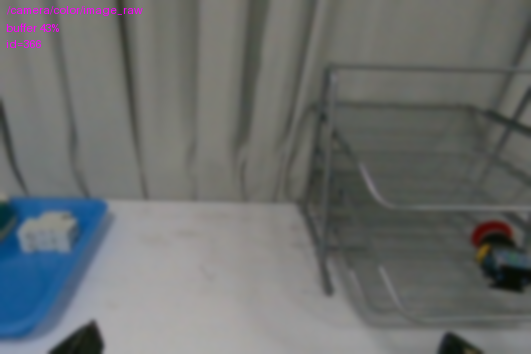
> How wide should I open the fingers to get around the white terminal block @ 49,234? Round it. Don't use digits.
Nine centimetres.
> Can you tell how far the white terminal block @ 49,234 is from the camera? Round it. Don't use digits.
Fifty-nine centimetres.
